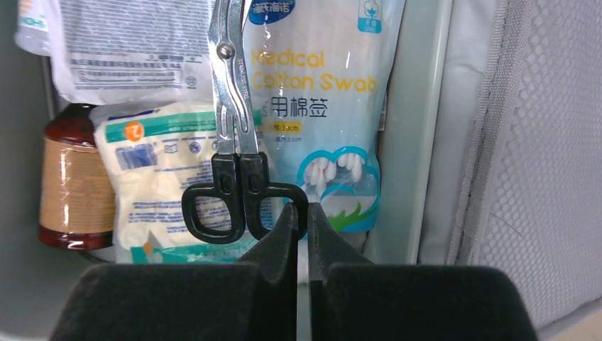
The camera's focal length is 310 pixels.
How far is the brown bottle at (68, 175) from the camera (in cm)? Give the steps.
True span ≈ 3.2 cm
Edge pixels: (42, 174), (108, 178)
Span in pixels = √((108 - 42)² + (178 - 174)²) = 66 px
Distance = focal length · true span / span in pixels = 310 · 3.2 / 66 = 15.0 cm
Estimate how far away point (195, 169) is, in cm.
15.5
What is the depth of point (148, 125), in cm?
15.0
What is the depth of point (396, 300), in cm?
3.2
